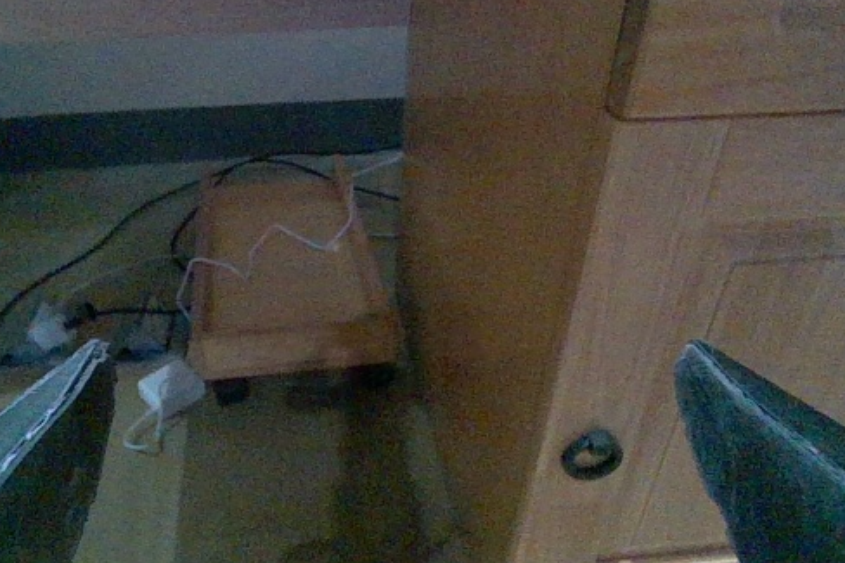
Input: Vertically, in the gripper's view, how far is the small knob from the jaws' center line?
Output: Should be 30.6 centimetres down.
Input: How far does the arm still need to advance before the fingertips are even with the small knob?
Output: 24.9 centimetres.
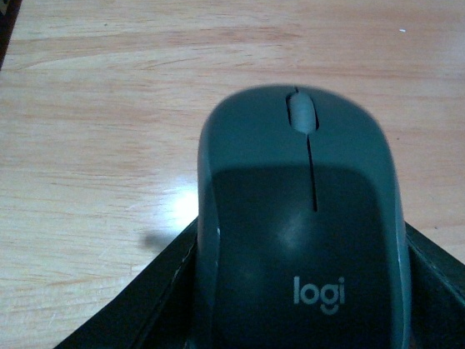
Input: Vertically, in the gripper's view, how far is the mouse @ (302, 225) from the jaws' center line?
Output: Should be 1.8 centimetres up.
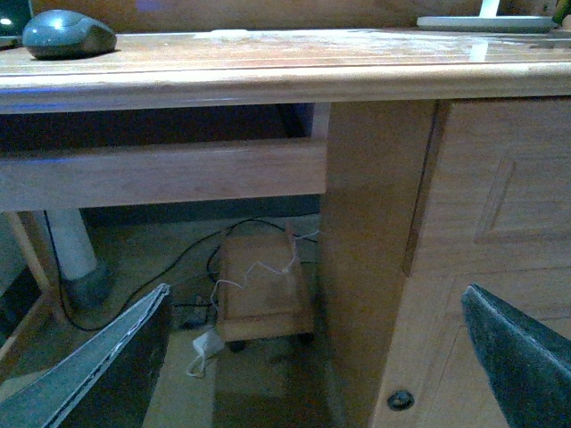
Input: Vertically, in the gripper's view, how far is the mouse from the jaws' center line?
Output: Should be 5.3 centimetres up.
